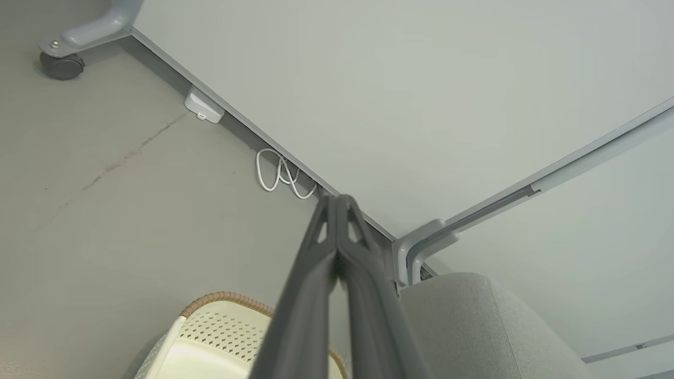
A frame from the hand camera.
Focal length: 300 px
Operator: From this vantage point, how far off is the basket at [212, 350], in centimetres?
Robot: Around 48.1 cm.
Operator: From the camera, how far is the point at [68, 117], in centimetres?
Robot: It's roughly 53.0 cm from the lens.
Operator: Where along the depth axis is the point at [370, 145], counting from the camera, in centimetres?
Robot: 77.5 cm or so.
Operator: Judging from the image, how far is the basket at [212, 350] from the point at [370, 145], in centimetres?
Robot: My estimate is 55.9 cm.
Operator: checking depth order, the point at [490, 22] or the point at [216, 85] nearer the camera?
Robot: It looks like the point at [490, 22] is nearer.
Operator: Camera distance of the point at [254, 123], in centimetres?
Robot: Somewhere near 77.3 cm.
